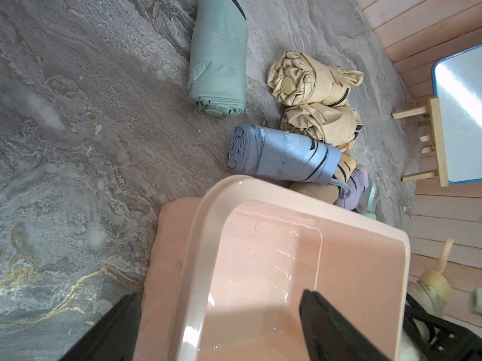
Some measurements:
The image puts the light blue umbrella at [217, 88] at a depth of 22.4 centimeters.
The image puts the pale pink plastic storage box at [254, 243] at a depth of 28.7 centimeters.
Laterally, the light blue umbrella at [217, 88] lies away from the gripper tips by 0.4 centimeters left.
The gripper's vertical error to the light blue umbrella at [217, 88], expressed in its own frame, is 7.0 centimeters up.
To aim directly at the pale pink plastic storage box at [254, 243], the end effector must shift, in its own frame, down.
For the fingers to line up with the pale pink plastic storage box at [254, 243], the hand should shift 4.6 centimeters right.
